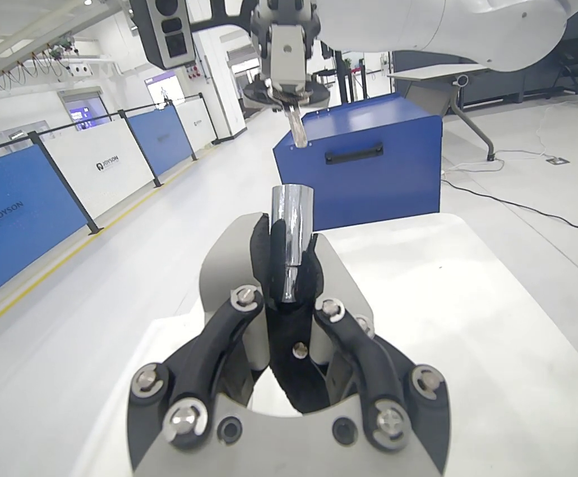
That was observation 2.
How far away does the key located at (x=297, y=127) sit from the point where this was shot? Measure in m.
roughly 0.18 metres
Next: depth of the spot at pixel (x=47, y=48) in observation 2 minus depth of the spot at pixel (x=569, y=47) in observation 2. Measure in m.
roughly 1.27 metres
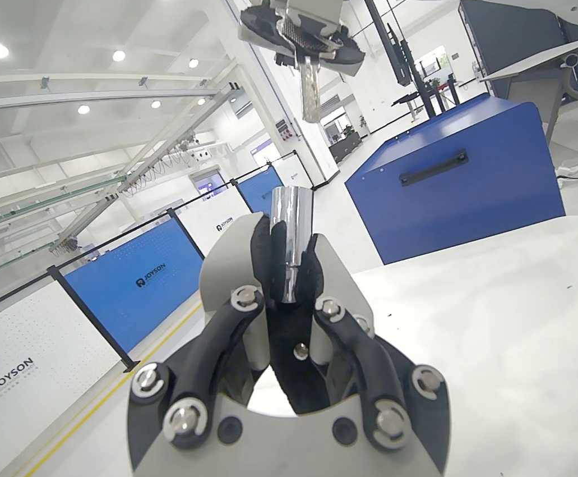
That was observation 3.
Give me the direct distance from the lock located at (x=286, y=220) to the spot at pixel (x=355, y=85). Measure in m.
roughly 7.92 metres
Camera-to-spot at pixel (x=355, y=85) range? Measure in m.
roughly 6.79 metres
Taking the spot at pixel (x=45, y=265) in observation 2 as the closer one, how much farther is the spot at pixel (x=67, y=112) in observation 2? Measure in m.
roughly 2.12 metres
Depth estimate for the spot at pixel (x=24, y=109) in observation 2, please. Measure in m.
roughly 4.24 metres
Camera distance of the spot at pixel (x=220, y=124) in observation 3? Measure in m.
roughly 6.92 metres
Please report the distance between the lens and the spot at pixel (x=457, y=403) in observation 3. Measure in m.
roughly 0.29 metres
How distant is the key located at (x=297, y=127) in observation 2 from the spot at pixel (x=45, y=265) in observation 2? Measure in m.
roughly 3.58 metres
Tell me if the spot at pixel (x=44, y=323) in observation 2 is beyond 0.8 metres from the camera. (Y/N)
Y
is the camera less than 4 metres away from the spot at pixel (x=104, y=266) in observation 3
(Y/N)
Y
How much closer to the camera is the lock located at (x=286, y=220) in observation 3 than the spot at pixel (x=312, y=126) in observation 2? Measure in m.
0.76 metres
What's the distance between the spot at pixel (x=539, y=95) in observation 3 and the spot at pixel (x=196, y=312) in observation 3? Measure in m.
roughly 3.74 metres
